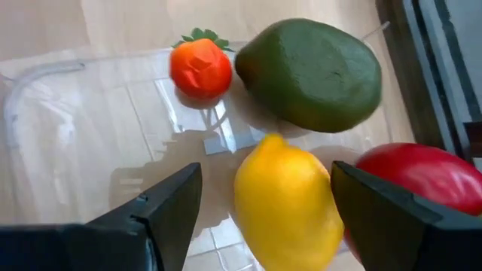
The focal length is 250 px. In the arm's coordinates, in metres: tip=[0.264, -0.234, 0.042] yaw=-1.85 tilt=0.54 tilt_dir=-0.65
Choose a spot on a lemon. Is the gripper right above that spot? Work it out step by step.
Lemon: pixel (282, 203)
Spot straight below the gripper: (262, 178)
Error right in the image: about 0.006 m
Error up in the image: about -0.011 m
Image right, in the arm's axes = (cos(yaw), sin(yaw)) = (cos(-1.85), sin(-1.85)) = (-0.276, -0.961)
Image up, in the arm's axes = (-sin(yaw), cos(yaw)) = (0.961, -0.276)
Move = error right * image right + error up * image up = 0.006 * (-0.276, -0.961) + (-0.011) * (0.961, -0.276) = (-0.012, -0.003) m
New position = tip + move = (0.264, -0.234) + (-0.012, -0.003) = (0.252, -0.237) m
Length of the move = sqrt((-0.012)^2 + (-0.003)^2) = 0.012 m
Lined up (within 0.02 m)? 0.012 < 0.02, so yes
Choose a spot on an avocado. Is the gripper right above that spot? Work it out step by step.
Avocado: pixel (312, 74)
Spot straight below the gripper: (262, 178)
Error right in the image: about 0.021 m
Error up in the image: about 0.047 m
Image right, in the arm's axes = (cos(yaw), sin(yaw)) = (cos(-1.85), sin(-1.85)) = (-0.276, -0.961)
Image up, in the arm's axes = (-sin(yaw), cos(yaw)) = (0.961, -0.276)
Move = error right * image right + error up * image up = 0.021 * (-0.276, -0.961) + 0.047 * (0.961, -0.276) = (0.039, -0.033) m
New position = tip + move = (0.264, -0.234) + (0.039, -0.033) = (0.303, -0.267) m
Length of the move = sqrt(0.039^2 + (-0.033)^2) = 0.051 m
Lined up (within 0.02 m)? 0.051 >= 0.02, so no
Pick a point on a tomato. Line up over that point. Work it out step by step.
Tomato: pixel (200, 67)
Spot straight below the gripper: (262, 178)
Error right in the image: about -0.028 m
Error up in the image: about 0.052 m
Image right, in the arm's axes = (cos(yaw), sin(yaw)) = (cos(-1.85), sin(-1.85)) = (-0.276, -0.961)
Image up, in the arm's axes = (-sin(yaw), cos(yaw)) = (0.961, -0.276)
Move = error right * image right + error up * image up = -0.028 * (-0.276, -0.961) + 0.052 * (0.961, -0.276) = (0.058, 0.013) m
New position = tip + move = (0.264, -0.234) + (0.058, 0.013) = (0.322, -0.221) m
Length of the move = sqrt(0.058^2 + 0.013^2) = 0.059 m
Already lined up (within 0.02 m)? 0.059 >= 0.02, so no
